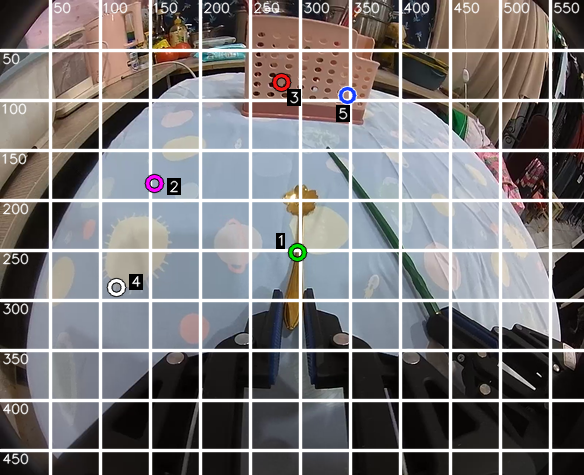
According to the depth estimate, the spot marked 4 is 4.8 inches from the camera.
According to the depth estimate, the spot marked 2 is 7.2 inches from the camera.
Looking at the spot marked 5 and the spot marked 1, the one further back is the spot marked 5.
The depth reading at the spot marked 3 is 9.4 inches.
